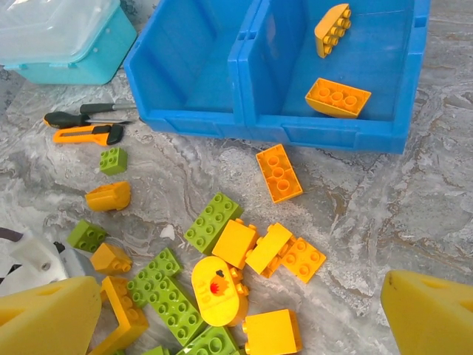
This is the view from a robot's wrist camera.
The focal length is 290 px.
What's the planar correction from the current tool axis to the blue bin @ [217, 68]? In inches, please.
Answer:
Left: 1.2 inches, then up: 1.4 inches.
Which way should I jog the tool to line it up with the orange two-by-four brick @ [281, 180], left or right?
Answer:
Right.
